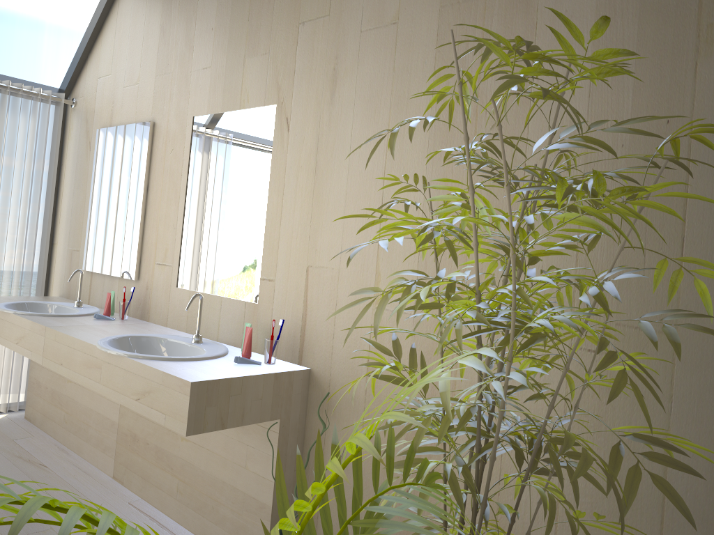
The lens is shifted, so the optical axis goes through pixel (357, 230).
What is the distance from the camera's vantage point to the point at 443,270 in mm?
1359

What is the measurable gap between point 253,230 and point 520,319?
5.40ft

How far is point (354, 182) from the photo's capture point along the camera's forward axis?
2.31 meters

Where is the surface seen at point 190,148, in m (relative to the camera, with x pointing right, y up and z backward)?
(-0.84, 0.42, -3.11)

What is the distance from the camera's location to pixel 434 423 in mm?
1202

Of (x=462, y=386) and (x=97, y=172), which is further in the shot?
(x=97, y=172)

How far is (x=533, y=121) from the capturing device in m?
1.84

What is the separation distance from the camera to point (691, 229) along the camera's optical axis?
152 cm

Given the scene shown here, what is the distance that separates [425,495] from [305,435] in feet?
4.32

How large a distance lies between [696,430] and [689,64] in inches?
35.5

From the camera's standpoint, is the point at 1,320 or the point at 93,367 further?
the point at 1,320

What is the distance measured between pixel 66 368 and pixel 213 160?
1125 millimetres

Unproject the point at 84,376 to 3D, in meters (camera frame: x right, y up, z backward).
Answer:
(-1.11, -0.60, -2.52)

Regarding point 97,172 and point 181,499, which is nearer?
point 181,499

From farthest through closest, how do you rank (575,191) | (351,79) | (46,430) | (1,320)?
(46,430) > (1,320) > (351,79) > (575,191)

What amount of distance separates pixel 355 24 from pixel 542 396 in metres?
1.65

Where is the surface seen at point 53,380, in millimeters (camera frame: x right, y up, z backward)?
(-1800, -887, -3658)

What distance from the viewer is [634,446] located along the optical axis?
1.57m

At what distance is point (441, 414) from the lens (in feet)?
4.30

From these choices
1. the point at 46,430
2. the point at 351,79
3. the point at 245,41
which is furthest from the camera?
the point at 46,430

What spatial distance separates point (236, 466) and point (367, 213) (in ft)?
3.71

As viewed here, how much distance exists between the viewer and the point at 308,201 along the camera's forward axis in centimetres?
248

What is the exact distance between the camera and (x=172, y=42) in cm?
331
